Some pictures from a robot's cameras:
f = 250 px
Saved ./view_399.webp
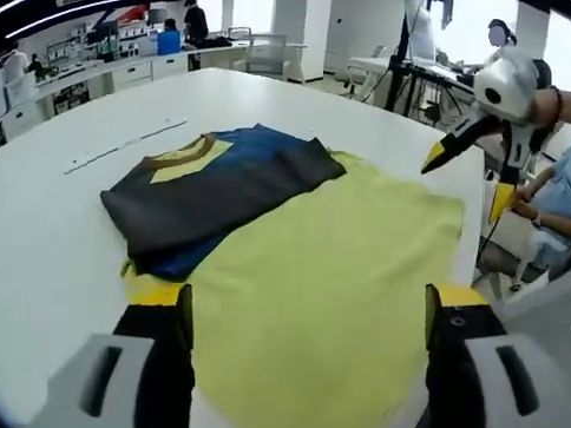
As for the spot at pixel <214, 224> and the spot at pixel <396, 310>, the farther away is the spot at pixel <214, 224>.
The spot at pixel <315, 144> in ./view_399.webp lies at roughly 15.3 inches from the camera.
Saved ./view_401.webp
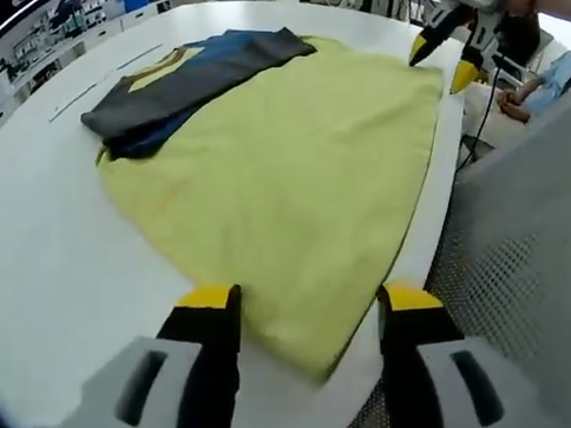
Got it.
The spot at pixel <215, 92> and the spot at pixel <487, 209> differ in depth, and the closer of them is the spot at pixel <487, 209>.
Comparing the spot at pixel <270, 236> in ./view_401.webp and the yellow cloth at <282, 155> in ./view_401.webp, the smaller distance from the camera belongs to the spot at pixel <270, 236> in ./view_401.webp.
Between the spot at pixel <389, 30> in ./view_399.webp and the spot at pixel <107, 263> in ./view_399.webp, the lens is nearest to the spot at pixel <107, 263> in ./view_399.webp.
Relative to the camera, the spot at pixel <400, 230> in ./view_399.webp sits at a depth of 10.7 inches.
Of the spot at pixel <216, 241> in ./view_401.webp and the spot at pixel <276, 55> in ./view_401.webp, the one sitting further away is the spot at pixel <276, 55> in ./view_401.webp.
